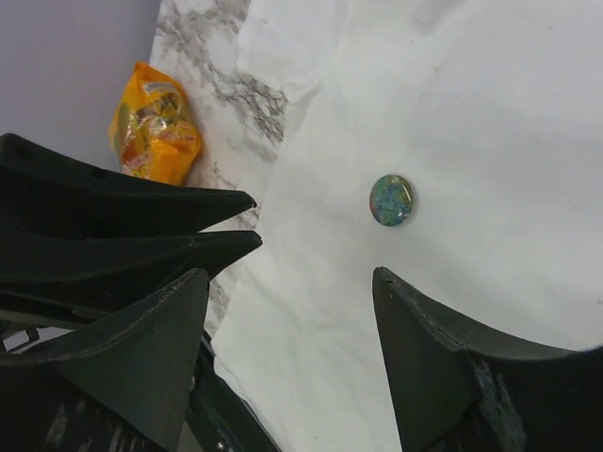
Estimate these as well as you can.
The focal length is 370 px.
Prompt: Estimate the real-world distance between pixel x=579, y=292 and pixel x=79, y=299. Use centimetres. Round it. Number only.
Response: 28

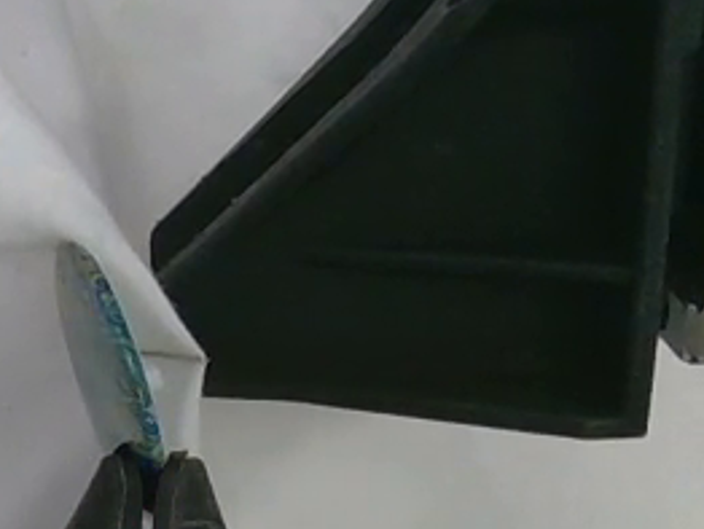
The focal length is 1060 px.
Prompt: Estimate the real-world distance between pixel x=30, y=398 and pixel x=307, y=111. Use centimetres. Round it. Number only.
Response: 11

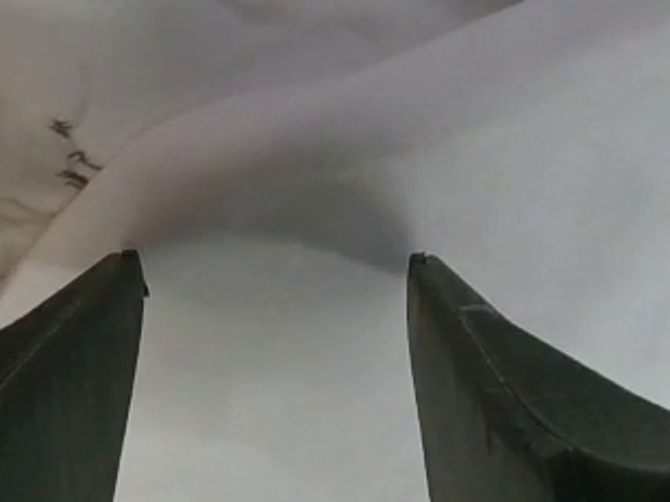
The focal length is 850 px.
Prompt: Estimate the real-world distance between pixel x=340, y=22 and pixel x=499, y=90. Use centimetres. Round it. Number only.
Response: 3

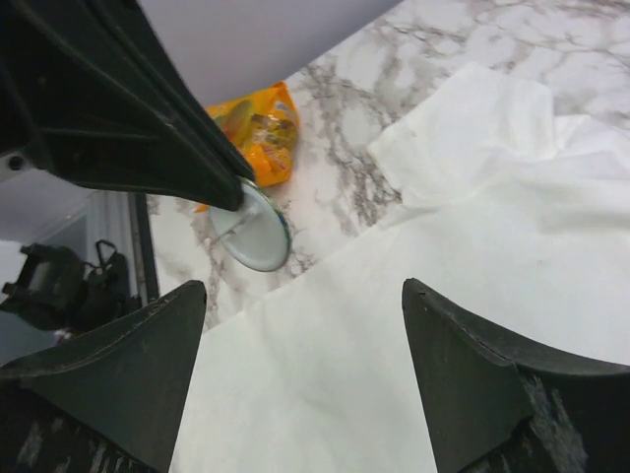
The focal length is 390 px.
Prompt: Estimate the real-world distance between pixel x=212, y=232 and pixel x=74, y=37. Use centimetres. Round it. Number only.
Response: 44

